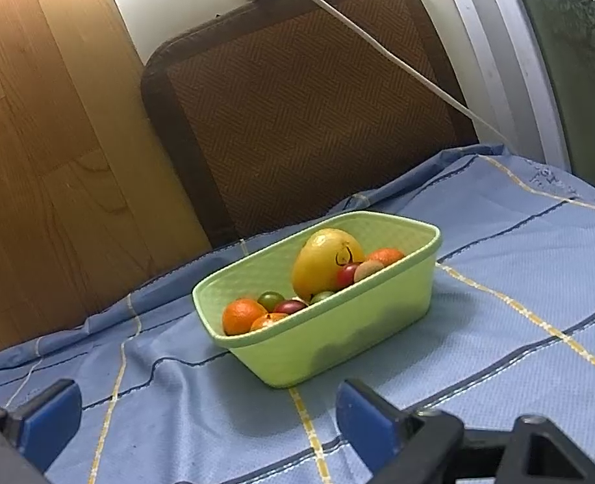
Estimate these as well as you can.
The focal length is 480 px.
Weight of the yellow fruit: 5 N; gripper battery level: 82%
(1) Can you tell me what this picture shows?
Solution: A light green plastic basket holding colourful fruit sits on a blue striped cloth, with two gripper fingers at the bottom of the view.
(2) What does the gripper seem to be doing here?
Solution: It seems to be approaching a basket of fruit, perhaps to pick something from it.
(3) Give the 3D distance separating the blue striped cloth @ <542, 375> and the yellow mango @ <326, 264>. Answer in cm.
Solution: Approximately 18.4 cm.
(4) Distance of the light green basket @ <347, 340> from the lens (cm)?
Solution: Approximately 31.2 cm.
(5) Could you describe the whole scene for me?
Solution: A light green basket with a large yellow fruit and several smaller orange, red and green ones rests on a blue cloth with dark and yellow lines. Behind it are a brown woven-looking panel with a dark border, a wooden surface and a pale cable. The dark and blue fingers of a gripper reach in from the bottom edge.
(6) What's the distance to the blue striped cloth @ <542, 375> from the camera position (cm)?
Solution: Approximately 23.1 cm.
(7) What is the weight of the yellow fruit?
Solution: 5 N
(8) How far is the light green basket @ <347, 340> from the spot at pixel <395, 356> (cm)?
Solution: Approximately 3.4 cm.
